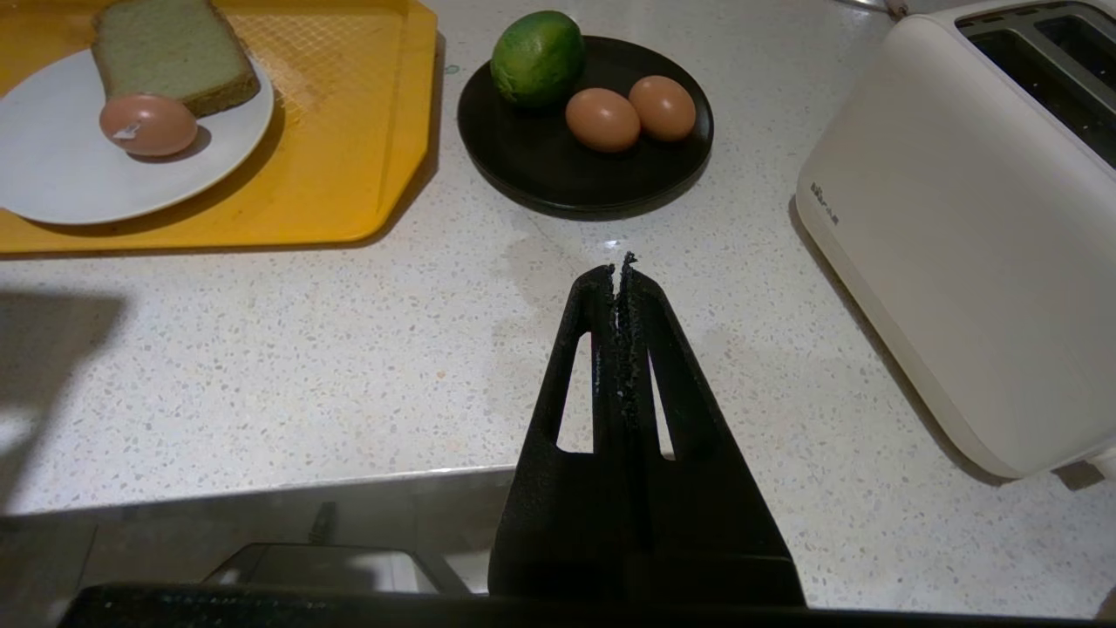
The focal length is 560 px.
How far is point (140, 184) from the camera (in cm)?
39.8
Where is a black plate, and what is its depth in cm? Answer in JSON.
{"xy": [571, 181], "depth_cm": 42.3}
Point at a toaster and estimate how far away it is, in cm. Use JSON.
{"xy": [955, 199], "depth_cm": 28.3}
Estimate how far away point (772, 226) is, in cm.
42.1
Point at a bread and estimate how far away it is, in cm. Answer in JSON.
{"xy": [168, 53], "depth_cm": 43.5}
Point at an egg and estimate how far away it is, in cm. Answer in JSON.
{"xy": [149, 125], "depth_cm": 38.7}
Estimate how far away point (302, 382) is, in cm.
34.0
